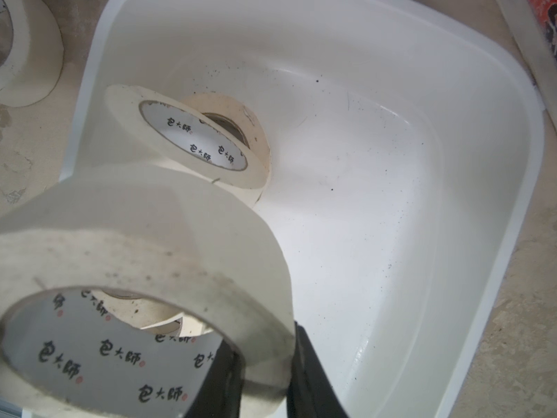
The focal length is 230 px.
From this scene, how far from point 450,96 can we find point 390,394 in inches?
10.79

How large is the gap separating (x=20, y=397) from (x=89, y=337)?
0.081ft

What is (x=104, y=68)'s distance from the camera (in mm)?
172

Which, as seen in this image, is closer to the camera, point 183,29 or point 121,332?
point 121,332

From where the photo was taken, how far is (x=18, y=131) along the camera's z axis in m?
0.260

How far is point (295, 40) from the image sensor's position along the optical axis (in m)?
0.225

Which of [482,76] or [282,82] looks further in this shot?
[282,82]

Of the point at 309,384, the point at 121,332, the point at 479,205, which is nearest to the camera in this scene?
the point at 309,384

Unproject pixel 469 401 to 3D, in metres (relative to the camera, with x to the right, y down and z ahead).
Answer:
(0.225, 0.212, 0.293)

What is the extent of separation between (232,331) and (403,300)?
0.266 metres

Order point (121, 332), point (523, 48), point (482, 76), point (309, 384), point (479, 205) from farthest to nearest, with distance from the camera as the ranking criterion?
1. point (523, 48)
2. point (479, 205)
3. point (482, 76)
4. point (121, 332)
5. point (309, 384)

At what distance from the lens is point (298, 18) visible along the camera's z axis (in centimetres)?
19.7

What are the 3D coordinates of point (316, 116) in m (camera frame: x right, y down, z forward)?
(0.040, -0.093, 0.255)

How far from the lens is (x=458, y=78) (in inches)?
7.61

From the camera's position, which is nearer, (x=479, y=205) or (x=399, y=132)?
(x=479, y=205)

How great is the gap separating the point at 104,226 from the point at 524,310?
0.406 metres

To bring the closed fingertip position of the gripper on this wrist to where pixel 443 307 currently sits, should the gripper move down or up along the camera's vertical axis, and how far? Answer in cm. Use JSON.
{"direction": "down", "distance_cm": 3.0}

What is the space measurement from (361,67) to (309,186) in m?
0.118

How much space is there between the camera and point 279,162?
26.0 centimetres

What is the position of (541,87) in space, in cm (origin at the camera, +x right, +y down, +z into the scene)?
(26.4, -11.4, 25.1)

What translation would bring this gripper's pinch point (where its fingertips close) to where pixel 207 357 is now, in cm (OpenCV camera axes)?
(-3.0, 1.7, 1.7)

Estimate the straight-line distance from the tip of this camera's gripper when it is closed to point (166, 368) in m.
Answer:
0.057

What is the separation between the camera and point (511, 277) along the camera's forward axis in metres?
0.279

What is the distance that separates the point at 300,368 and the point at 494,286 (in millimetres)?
188

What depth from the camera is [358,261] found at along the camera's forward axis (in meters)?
0.272

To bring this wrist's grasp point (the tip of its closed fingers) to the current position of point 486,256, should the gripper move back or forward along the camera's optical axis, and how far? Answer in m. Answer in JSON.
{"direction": "forward", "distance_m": 0.093}

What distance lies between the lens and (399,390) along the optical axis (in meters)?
0.239
